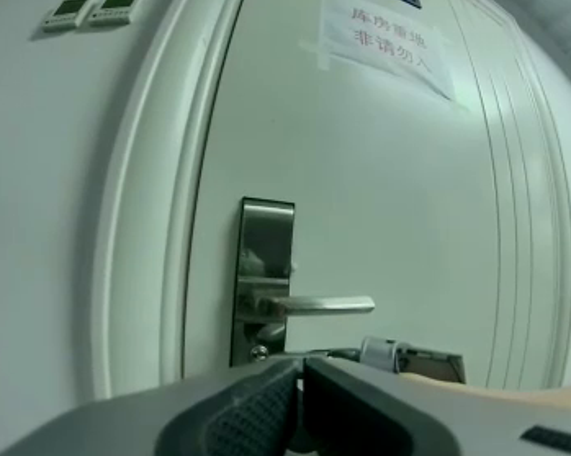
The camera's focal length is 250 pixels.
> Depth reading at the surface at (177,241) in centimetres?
29.3 cm.
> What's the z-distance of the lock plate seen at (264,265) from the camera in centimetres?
30.2 cm.
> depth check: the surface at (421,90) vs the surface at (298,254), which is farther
The surface at (421,90).
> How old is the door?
Can't tell from the photo.
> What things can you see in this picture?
There is a pale door with a frame, a metal handle on a lock plate, a paper sign with red writing, two small devices with displays on the wall, and dark gripper fingers.
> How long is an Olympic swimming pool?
An Olympic swimming pool is 50 metres long.
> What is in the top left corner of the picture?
Two small white devices with displays are mounted on the wall there.
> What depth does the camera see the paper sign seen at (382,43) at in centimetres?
40.9 cm.
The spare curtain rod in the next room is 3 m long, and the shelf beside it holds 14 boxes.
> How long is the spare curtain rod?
The spare curtain rod is 3 m long.
